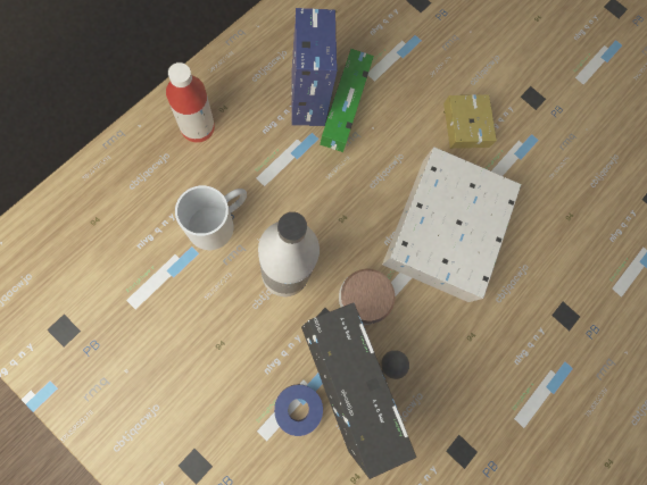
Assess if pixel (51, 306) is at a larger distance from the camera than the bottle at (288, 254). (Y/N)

Y

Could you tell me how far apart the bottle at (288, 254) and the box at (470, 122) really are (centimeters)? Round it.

~47 centimetres

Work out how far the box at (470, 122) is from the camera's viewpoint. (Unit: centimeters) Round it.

~85 centimetres

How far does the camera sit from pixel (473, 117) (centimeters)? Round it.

~85 centimetres

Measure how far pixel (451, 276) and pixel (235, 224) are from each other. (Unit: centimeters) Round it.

~35 centimetres

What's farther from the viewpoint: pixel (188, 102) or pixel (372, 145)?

pixel (372, 145)

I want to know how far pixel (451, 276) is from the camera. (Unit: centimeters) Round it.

~75 centimetres

